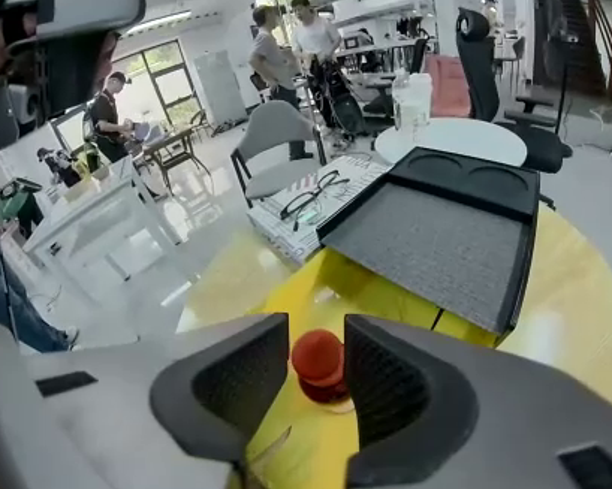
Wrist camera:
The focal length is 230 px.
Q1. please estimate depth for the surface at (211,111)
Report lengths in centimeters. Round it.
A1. Approx. 501 centimeters.

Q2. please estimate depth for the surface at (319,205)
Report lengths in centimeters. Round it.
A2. Approx. 35 centimeters.

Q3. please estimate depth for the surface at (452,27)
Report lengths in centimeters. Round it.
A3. Approx. 148 centimeters.

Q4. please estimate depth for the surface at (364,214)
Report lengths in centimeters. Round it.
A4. Approx. 28 centimeters.

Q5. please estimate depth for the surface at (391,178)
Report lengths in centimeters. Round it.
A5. Approx. 30 centimeters.

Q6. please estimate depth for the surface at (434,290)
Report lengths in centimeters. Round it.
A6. Approx. 19 centimeters.

